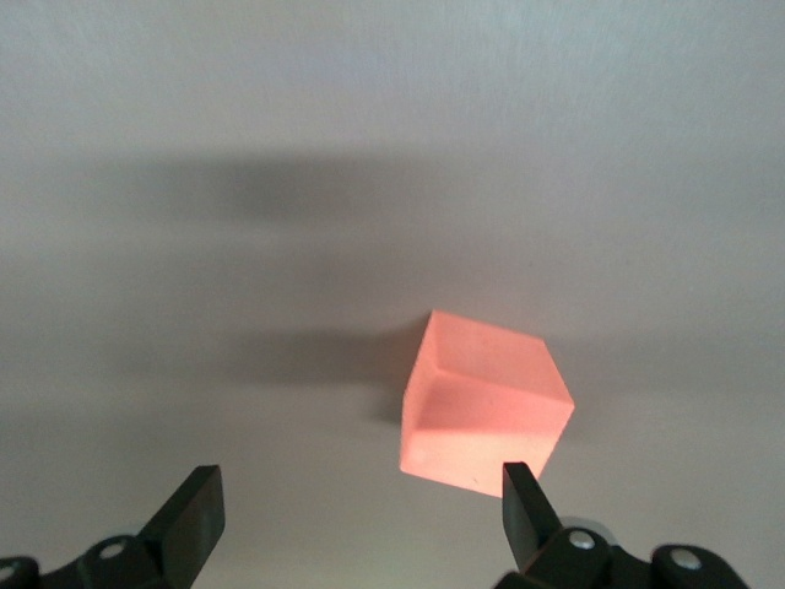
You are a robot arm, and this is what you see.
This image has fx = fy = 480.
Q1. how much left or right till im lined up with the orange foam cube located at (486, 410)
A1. Right: 1.9 in.

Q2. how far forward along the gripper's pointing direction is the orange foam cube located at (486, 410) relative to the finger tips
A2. 1.4 in.

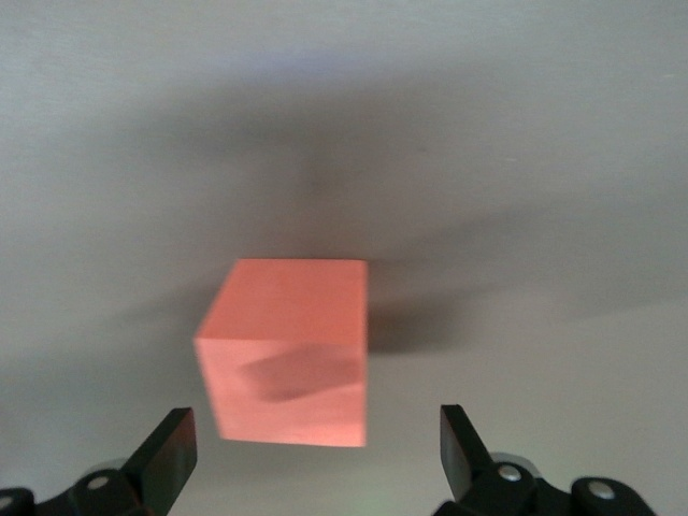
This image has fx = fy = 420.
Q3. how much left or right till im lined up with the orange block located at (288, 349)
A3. Left: 0.4 in.

